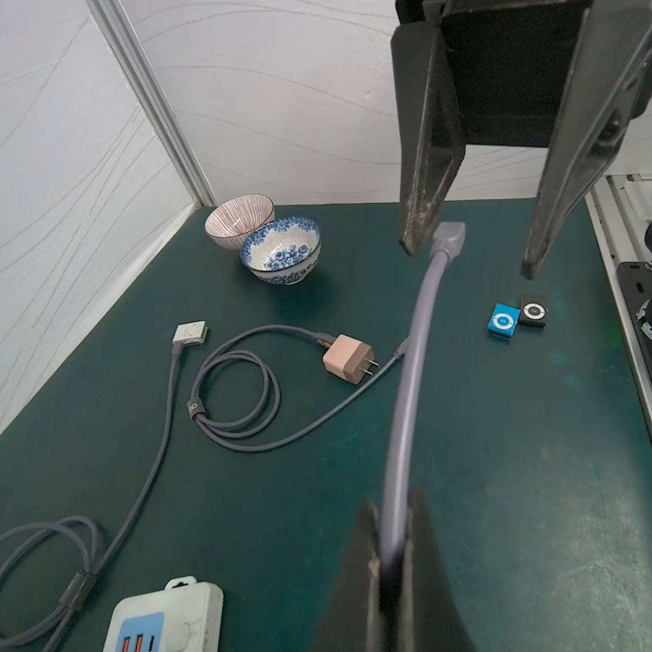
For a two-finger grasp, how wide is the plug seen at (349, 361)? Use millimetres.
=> around 52 millimetres
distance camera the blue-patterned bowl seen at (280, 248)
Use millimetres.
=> around 570 millimetres
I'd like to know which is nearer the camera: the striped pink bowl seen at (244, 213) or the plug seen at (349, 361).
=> the plug
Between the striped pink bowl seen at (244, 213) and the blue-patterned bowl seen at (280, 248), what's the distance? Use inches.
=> around 4.4 inches
